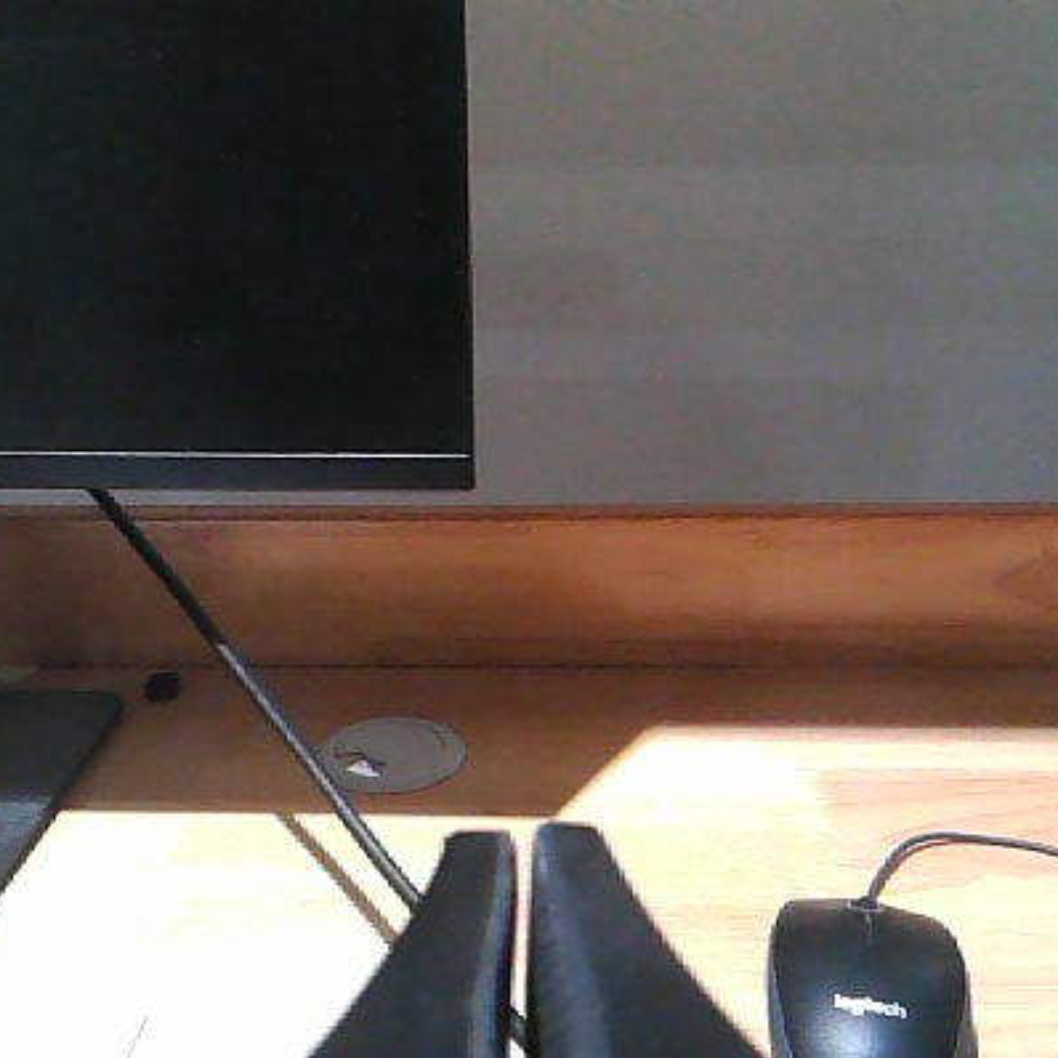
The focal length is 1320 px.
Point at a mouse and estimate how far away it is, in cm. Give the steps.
Position in the image: (870, 998)
Endpoints: (770, 998), (969, 982)
Apparent size = √((969 - 770)² + (998 - 982)²) = 200 px
Real size ≈ 6.1 cm
Distance from the camera = focal length × real size / apparent size = 1320 × 6.1 / 200 = 40.3 cm
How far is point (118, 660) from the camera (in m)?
0.68
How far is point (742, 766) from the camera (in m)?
0.57
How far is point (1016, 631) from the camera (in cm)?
67.3
